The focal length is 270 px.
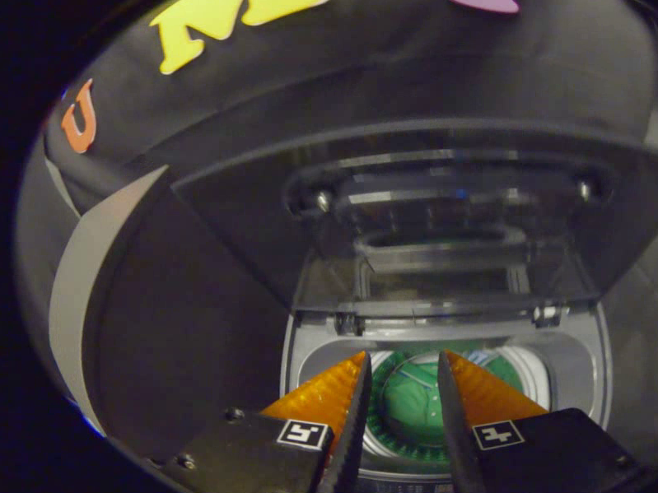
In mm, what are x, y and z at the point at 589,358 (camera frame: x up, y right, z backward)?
(-136, 247, -143)

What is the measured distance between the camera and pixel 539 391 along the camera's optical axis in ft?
0.653

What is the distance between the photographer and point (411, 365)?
262 mm

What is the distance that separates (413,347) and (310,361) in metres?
0.114

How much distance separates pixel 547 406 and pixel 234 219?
394 mm

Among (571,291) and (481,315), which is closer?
(571,291)

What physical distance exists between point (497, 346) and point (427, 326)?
0.300 feet

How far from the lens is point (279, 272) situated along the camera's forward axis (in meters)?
0.221

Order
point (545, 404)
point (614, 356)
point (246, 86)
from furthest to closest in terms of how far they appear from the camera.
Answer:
point (246, 86) > point (545, 404) > point (614, 356)

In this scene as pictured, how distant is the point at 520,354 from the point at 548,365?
4.4 cm

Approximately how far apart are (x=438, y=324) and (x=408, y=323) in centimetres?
3.1

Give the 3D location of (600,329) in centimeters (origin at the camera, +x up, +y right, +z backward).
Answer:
(-10.2, 26.4, -14.7)

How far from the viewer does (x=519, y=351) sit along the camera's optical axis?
237 millimetres

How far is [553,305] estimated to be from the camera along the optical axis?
0.604 ft

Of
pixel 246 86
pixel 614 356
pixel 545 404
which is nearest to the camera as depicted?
pixel 614 356

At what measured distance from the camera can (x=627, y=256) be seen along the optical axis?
105mm

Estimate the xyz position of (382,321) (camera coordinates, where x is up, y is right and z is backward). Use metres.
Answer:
(-0.089, 0.052, -0.261)

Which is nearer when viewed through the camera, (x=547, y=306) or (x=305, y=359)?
(x=547, y=306)

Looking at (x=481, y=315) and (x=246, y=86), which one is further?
(x=246, y=86)

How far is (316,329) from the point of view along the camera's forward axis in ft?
0.917

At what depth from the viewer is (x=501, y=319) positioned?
21.6cm

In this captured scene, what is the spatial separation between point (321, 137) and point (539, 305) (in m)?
0.251

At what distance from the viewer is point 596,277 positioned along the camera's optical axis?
5.33 inches
